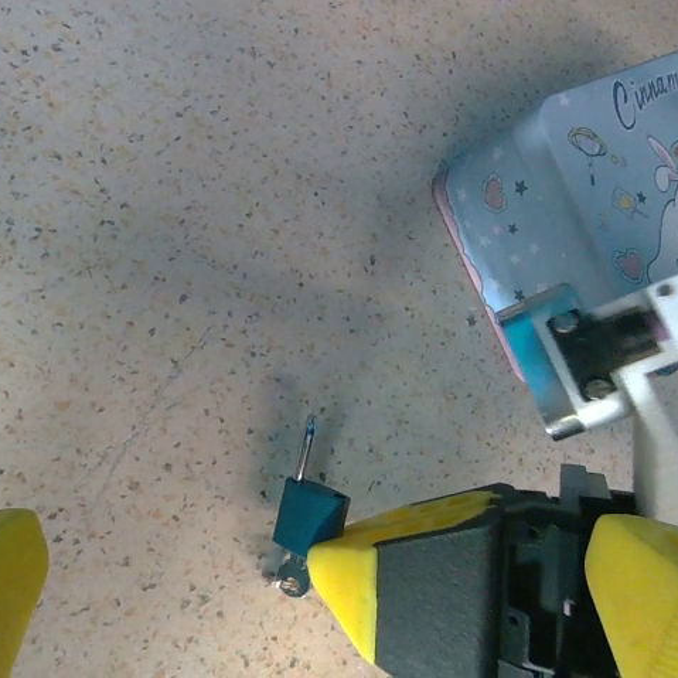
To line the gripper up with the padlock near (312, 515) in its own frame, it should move 0.1 cm to the left and 7.2 cm down.
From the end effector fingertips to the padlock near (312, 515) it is 10.6 cm.
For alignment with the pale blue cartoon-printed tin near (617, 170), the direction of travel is right.
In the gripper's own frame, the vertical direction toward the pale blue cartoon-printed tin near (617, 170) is up.
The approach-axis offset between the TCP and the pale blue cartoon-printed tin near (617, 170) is 17.9 cm.
